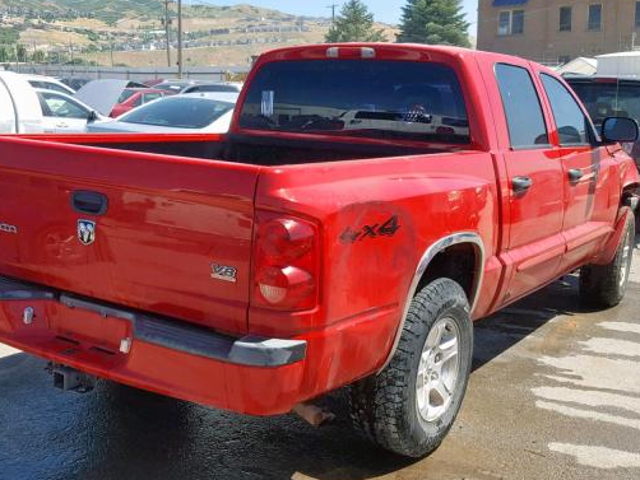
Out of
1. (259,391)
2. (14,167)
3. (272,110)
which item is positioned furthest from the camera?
(272,110)

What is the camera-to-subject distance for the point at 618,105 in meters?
9.74

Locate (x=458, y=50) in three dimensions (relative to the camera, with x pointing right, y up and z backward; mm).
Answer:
(772, 1061, -4645)

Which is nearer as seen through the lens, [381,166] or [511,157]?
[381,166]

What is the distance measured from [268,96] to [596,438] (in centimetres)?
276

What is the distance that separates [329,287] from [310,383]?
1.25ft

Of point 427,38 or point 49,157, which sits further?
point 427,38

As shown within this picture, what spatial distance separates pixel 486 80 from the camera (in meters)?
4.60

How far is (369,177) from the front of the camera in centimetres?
338

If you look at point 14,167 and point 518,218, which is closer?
point 14,167

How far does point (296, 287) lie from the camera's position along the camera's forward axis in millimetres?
2995

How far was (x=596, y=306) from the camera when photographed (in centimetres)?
713

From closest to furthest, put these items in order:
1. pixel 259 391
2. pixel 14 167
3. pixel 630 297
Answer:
pixel 259 391
pixel 14 167
pixel 630 297

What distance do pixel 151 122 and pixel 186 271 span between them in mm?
7632

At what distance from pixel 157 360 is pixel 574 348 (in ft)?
12.5

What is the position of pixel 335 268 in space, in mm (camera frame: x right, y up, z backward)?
(59, -105, -3108)

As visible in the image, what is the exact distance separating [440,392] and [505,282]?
2.82 feet

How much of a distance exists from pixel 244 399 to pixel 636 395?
3.08 meters

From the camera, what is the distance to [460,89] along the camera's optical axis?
4504mm

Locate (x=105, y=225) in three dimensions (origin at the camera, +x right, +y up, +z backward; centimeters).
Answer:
(-87, 6, -335)

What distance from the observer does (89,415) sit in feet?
14.7

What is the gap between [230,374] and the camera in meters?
3.02

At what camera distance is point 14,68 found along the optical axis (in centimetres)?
6347
